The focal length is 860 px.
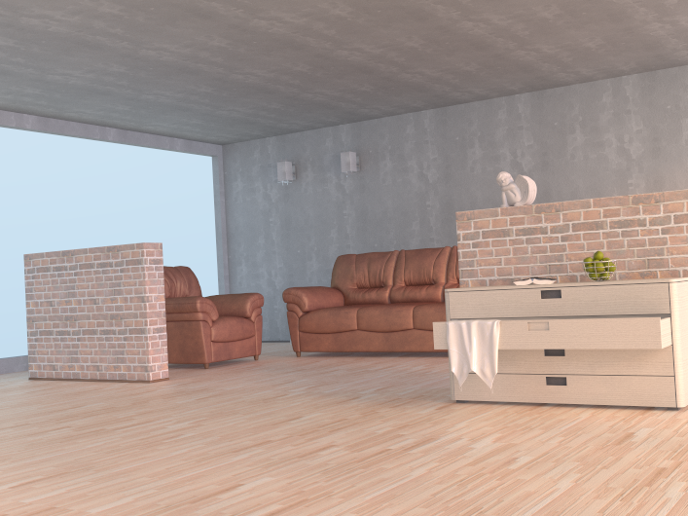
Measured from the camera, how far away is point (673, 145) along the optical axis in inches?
313

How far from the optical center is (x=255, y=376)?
21.5ft

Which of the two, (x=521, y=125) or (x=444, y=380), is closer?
(x=444, y=380)

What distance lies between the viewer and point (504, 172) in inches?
198

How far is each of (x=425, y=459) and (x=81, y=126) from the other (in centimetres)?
673

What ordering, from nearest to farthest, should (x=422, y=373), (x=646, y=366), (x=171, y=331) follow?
1. (x=646, y=366)
2. (x=422, y=373)
3. (x=171, y=331)

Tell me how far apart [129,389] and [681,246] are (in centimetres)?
374

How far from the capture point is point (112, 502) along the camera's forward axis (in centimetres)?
280

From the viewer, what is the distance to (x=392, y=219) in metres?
9.50

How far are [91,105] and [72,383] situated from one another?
279 centimetres

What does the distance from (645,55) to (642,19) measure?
1166mm

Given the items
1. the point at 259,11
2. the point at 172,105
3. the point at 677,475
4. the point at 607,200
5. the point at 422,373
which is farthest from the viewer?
the point at 172,105

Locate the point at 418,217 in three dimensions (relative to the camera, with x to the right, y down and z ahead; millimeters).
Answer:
(806, -436, 9330)

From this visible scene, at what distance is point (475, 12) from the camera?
592cm

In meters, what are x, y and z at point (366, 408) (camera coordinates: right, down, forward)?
(0.12, 0.80, 4.61)

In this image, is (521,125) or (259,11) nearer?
(259,11)

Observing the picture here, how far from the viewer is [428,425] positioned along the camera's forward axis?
3.97 meters

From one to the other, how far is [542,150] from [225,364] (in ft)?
12.3

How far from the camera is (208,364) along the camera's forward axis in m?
7.35

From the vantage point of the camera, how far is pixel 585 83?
8375 mm

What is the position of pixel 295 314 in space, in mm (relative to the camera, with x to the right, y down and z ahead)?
(-457, 533, 8072)

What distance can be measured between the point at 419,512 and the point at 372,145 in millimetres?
7397

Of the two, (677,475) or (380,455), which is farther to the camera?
(380,455)
